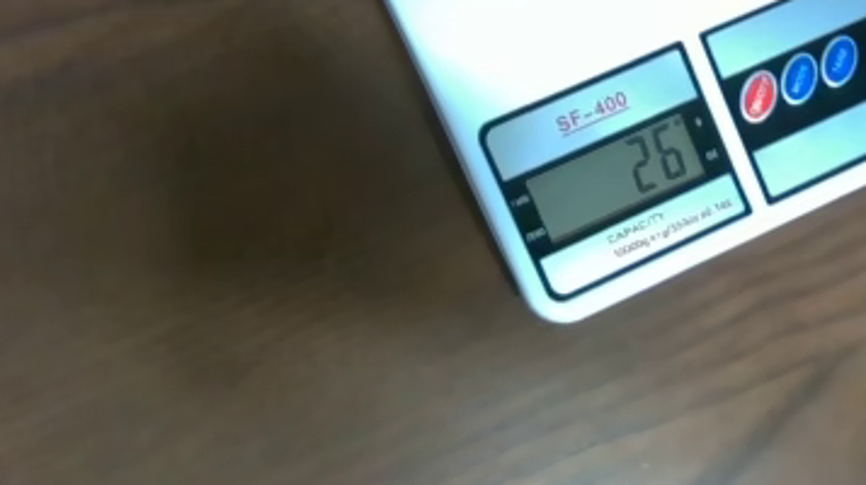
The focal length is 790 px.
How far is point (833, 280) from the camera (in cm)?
25.6
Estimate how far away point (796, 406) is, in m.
0.252
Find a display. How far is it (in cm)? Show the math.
Location: (639, 168)
Opposite edges: (540, 211), (693, 143)
Apparent size = √((693 − 540)² + (211 − 143)²) = 167 px
Real size ≈ 5.1 cm
Distance from the camera = focal length × real size ÷ apparent size = 790 × 5.1 ÷ 167 = 24.1 cm
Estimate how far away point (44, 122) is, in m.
0.230
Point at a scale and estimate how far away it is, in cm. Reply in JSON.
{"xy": [678, 54], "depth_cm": 23.3}
